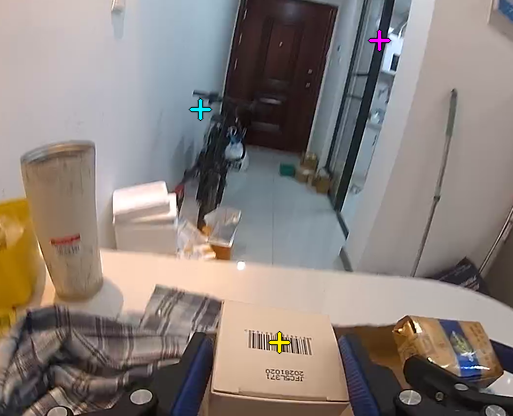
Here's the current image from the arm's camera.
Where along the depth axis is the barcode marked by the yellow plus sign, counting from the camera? 4.2 in
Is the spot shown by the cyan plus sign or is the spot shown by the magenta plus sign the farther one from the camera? the spot shown by the cyan plus sign
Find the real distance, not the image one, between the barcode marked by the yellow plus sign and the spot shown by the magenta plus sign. 98.8 in
